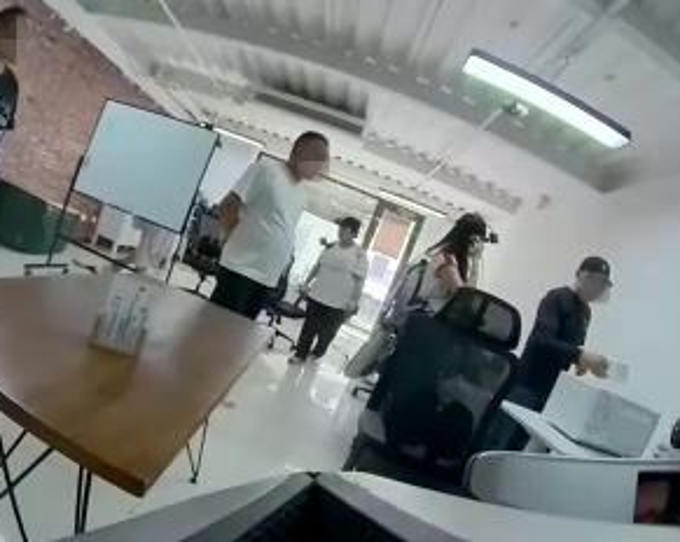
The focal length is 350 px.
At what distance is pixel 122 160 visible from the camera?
2.563 meters

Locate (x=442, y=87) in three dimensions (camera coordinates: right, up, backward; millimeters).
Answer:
(951, 1684, -3011)

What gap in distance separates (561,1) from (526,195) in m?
3.315

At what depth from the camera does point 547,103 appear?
1.962 meters

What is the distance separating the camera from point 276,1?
8.253 feet

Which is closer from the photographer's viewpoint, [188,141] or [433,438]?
[433,438]

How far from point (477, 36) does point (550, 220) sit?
8.597 feet

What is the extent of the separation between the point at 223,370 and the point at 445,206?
16.486 feet

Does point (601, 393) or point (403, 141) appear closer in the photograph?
point (601, 393)

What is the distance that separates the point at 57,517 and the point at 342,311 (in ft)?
9.467

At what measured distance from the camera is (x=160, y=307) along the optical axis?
99.1 cm

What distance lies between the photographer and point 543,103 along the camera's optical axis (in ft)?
6.488

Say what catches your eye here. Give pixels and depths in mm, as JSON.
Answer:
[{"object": "table", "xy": [52, 370], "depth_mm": 430}, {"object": "card holder", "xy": [125, 316], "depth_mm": 609}]

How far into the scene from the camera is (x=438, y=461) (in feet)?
4.148

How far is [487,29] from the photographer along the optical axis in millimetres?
2078

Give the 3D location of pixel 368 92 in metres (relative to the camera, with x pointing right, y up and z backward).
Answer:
(0.316, 1.929, -3.601)

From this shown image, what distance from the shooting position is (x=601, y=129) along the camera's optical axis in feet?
6.311

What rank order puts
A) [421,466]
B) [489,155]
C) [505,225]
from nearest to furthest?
[421,466] → [489,155] → [505,225]
